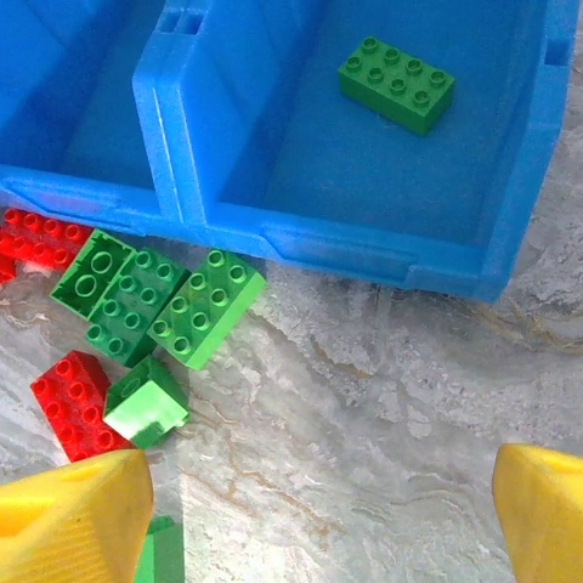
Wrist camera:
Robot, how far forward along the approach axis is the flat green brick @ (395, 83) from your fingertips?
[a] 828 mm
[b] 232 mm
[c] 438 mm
b

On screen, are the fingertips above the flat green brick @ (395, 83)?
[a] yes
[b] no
b

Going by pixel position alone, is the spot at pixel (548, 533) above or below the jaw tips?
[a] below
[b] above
a

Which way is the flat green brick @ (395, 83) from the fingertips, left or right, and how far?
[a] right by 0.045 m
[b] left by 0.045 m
a

